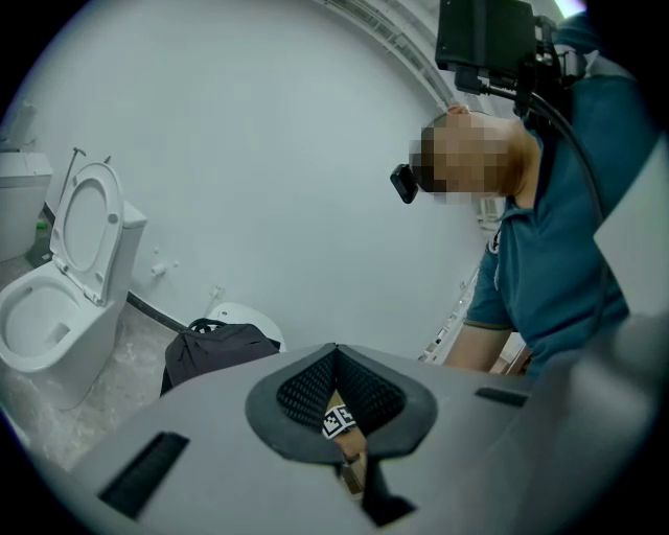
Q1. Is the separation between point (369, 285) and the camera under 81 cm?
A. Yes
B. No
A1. B. No

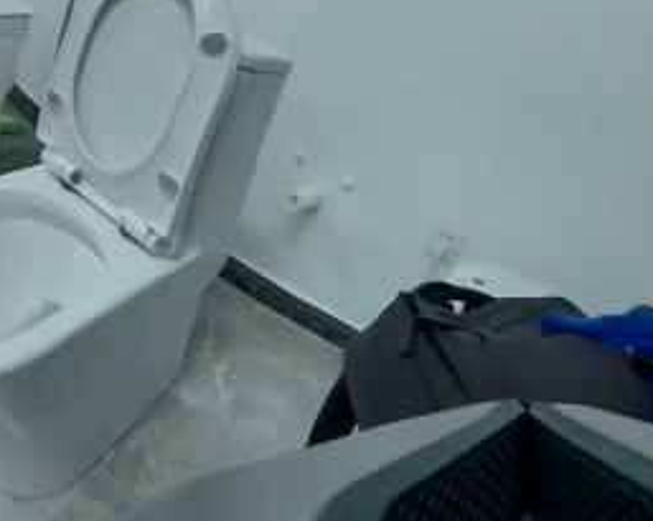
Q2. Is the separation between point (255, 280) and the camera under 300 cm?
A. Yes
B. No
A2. A. Yes

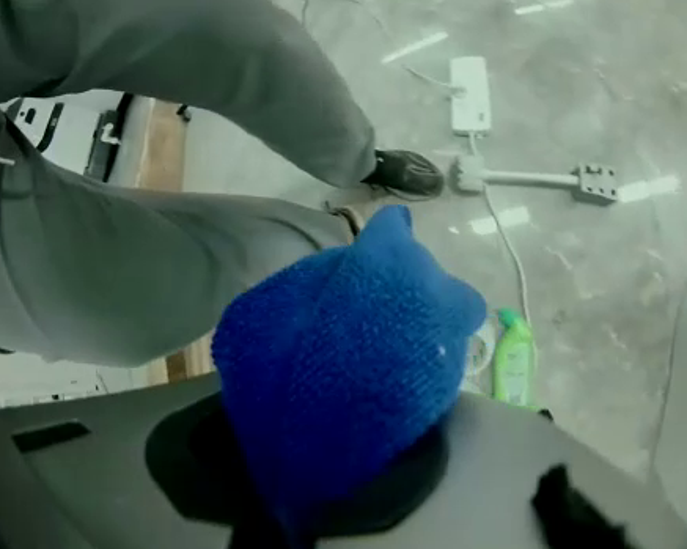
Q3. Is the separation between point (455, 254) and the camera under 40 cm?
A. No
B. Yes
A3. A. No

